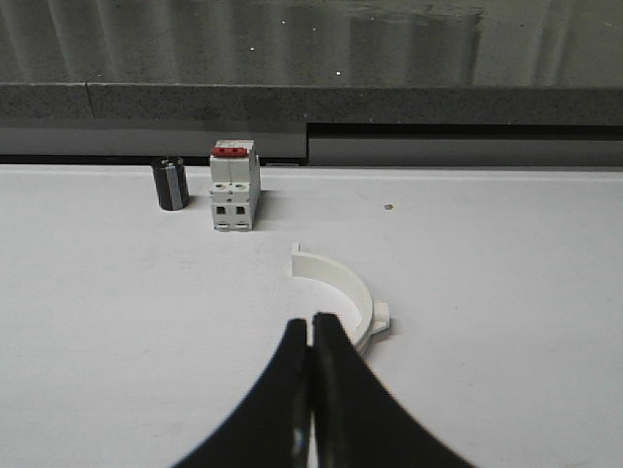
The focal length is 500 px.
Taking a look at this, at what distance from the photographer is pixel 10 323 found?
361mm

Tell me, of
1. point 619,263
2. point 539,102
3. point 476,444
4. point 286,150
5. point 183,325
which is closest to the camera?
point 476,444

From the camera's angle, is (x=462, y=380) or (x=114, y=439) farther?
(x=462, y=380)

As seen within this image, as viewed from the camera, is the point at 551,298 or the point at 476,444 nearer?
the point at 476,444

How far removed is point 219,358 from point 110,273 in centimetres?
13.8

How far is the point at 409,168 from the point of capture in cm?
56.5

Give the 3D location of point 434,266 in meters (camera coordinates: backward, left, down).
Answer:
(-0.413, -0.101, 0.027)

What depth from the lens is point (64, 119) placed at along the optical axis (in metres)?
0.548

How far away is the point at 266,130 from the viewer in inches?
21.60

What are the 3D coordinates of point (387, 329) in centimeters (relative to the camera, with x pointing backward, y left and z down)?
(-35.3, -5.4, 6.7)

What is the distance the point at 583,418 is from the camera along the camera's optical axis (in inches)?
11.50

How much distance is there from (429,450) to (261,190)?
46.8cm

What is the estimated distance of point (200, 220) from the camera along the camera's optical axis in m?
0.477

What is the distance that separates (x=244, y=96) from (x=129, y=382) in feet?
1.017

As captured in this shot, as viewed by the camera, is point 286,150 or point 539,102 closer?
point 539,102

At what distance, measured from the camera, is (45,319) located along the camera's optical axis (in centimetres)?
36.5

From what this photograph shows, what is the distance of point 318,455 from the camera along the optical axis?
0.319ft

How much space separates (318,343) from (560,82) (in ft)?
1.692

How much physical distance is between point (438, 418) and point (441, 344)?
0.059 m

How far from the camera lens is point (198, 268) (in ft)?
1.357

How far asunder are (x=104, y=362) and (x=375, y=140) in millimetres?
358

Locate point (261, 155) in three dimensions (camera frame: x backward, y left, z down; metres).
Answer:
(-0.568, 0.057, -0.090)

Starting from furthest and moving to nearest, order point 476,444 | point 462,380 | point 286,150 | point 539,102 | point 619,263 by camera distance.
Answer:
point 286,150 → point 539,102 → point 619,263 → point 462,380 → point 476,444
